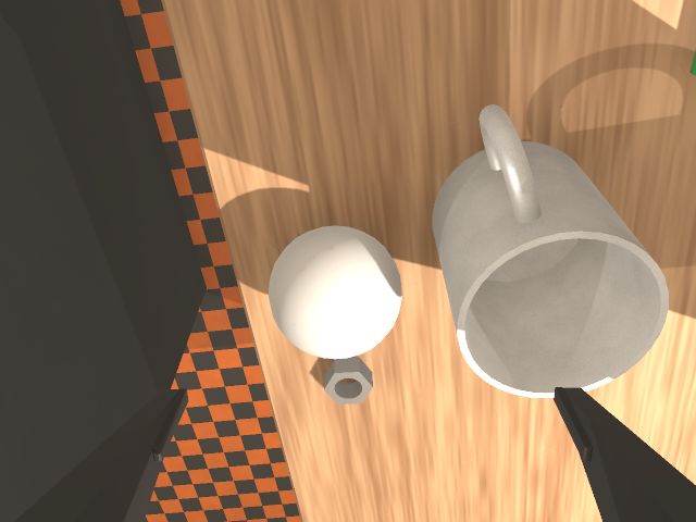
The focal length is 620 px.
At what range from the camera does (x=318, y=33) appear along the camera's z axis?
0.905 feet

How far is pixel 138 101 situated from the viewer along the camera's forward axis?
93.0 centimetres

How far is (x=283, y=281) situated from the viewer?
0.287m

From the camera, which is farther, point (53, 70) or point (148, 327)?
point (148, 327)

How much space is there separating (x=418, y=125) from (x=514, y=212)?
8.2cm

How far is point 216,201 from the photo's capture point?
12.65 inches

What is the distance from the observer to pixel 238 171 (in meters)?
0.311

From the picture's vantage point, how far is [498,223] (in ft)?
0.811

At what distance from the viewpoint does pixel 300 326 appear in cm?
28.4

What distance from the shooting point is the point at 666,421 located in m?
0.402

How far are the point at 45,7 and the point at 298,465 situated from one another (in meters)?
0.585

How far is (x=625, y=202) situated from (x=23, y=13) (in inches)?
24.58

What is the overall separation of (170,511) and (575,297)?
4.790 ft

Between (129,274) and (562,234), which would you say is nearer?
(562,234)

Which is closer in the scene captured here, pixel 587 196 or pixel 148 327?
pixel 587 196

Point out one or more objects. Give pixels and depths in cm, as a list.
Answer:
- mug (549,287): 32.5 cm
- nut (348,389): 38.1 cm
- ball (335,291): 27.6 cm

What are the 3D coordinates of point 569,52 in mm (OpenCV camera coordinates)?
(101, -95, 280)

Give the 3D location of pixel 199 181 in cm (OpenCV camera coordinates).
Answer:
(-25.3, -13.6, 105.1)
